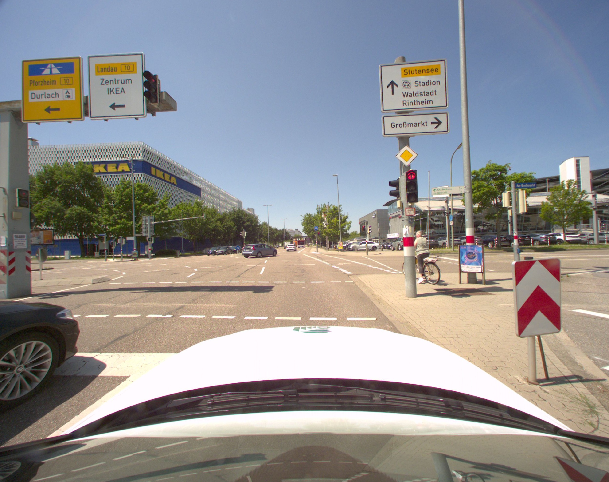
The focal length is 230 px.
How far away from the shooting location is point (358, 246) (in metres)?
32.4

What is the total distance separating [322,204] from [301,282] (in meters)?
58.9

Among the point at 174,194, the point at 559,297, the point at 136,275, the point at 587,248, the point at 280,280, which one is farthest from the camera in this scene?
the point at 174,194

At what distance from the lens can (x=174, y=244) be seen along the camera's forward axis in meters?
72.2

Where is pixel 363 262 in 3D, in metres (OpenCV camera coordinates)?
(3.57, 1.49, 14.90)

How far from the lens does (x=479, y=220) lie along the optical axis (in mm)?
57946

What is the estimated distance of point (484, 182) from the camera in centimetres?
1935

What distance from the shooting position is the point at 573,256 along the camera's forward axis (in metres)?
14.3

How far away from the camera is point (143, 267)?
1773 cm

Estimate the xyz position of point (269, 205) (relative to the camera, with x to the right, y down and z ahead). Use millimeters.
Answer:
(-8858, -7606, 51181)

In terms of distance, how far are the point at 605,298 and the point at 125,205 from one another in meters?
56.8

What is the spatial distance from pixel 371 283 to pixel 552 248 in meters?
21.8

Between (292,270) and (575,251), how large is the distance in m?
21.9

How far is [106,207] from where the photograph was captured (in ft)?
139

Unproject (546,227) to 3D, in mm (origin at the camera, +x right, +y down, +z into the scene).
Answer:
(42644, -2081, 40918)

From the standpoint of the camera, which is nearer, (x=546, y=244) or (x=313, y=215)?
(x=546, y=244)

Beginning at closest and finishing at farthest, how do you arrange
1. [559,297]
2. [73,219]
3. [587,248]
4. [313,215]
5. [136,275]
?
[559,297] → [136,275] → [587,248] → [73,219] → [313,215]

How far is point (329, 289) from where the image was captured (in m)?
7.16

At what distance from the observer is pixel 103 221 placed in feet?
142

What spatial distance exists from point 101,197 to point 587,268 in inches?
2642

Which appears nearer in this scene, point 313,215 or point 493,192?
point 493,192

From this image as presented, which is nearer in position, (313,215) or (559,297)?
(559,297)

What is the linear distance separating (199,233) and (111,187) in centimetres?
2045
